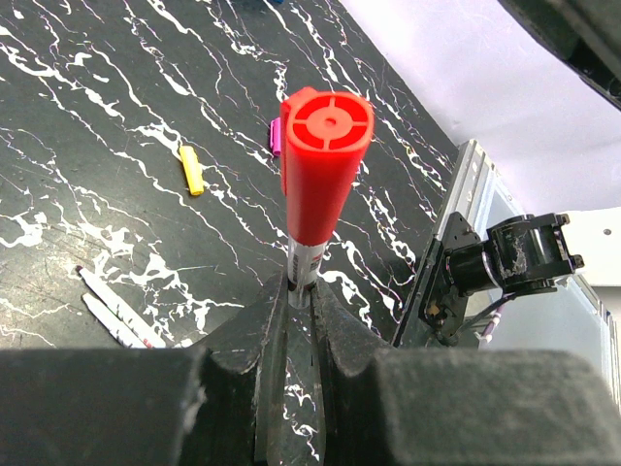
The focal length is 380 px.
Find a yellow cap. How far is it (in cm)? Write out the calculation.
Location: (191, 169)
Edges: (186, 145), (199, 193)
Apparent size = sqrt((199 - 186)^2 + (193 - 145)^2) = 50 px
Real size ≈ 4.4 cm
Depth = focal length * real size / apparent size = 380 * 4.4 / 50 = 33.4 cm
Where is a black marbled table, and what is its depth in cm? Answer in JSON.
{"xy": [87, 116], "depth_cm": 29.3}
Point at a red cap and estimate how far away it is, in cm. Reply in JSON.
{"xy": [325, 165], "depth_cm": 6.0}
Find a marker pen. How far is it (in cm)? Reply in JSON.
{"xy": [303, 264], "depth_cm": 11.5}
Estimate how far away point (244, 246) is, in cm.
34.2
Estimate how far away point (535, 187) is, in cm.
69.1
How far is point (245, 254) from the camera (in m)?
0.34
